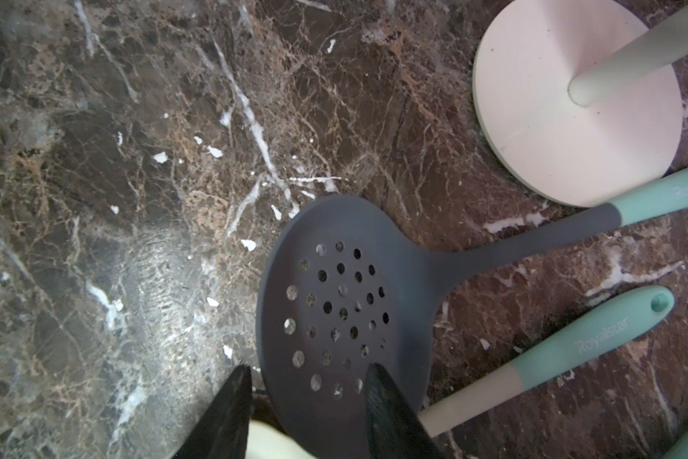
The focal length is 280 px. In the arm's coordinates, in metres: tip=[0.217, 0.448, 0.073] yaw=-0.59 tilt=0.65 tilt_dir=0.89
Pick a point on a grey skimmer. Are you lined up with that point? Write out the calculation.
Grey skimmer: pixel (335, 308)
Spot straight below the gripper: (305, 367)
Gap right in the picture ≈ 0.013 m
Gap up in the picture ≈ 0.020 m
Picture right, in the arm's axes = (cos(yaw), sin(yaw)) = (cos(-0.59), sin(-0.59)) = (0.831, -0.556)
Picture up, in the arm's axes = (-sin(yaw), cos(yaw)) = (0.556, 0.831)
Move = gap right * picture right + gap up * picture up = 0.013 * (0.831, -0.556) + 0.020 * (0.556, 0.831) = (0.022, 0.009) m
Goal = tip + move = (0.217, 0.448) + (0.022, 0.009) = (0.239, 0.457) m
Length of the move = sqrt(0.022^2 + 0.009^2) = 0.024 m
Lined up (within 0.02 m)? 0.024 >= 0.02, so no
